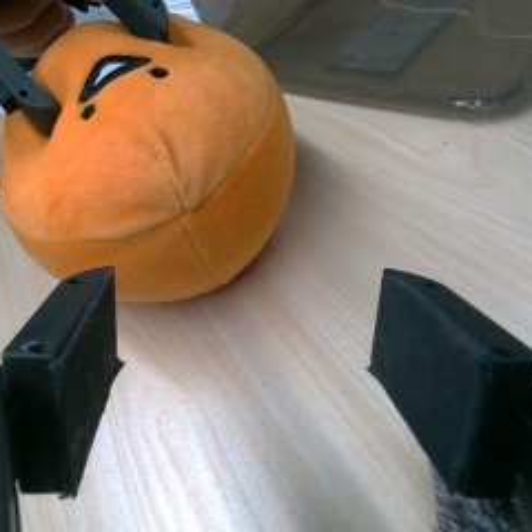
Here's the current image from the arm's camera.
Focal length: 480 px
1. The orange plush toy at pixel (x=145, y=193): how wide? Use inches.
4.3 in.
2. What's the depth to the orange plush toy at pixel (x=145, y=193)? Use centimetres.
15.1 cm.
